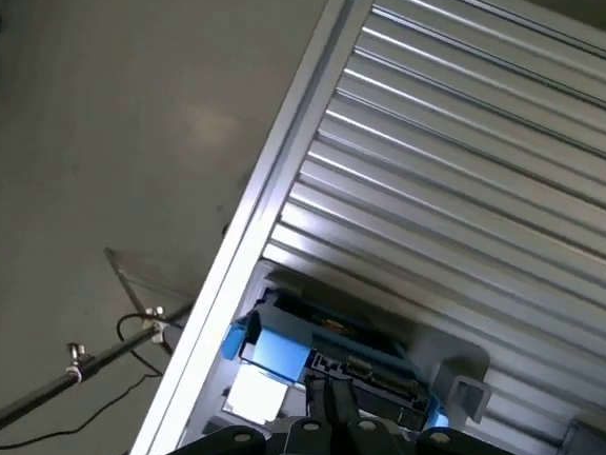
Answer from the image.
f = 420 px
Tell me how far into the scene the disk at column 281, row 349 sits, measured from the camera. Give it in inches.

Measured from the camera, the disk at column 281, row 349 is 7.9 in away.

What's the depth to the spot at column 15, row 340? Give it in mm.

The z-distance from the camera to the spot at column 15, row 340 is 1248 mm.

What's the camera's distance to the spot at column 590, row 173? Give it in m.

The spot at column 590, row 173 is at a depth of 0.357 m.

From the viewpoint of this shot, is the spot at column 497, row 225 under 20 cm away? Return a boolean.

False

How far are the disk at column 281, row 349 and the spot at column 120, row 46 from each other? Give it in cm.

The estimated distance from the spot at column 120, row 46 to the disk at column 281, row 349 is 134.3 cm.

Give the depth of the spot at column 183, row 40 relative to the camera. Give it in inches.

From the viewpoint of this photo, the spot at column 183, row 40 is 49.2 in away.

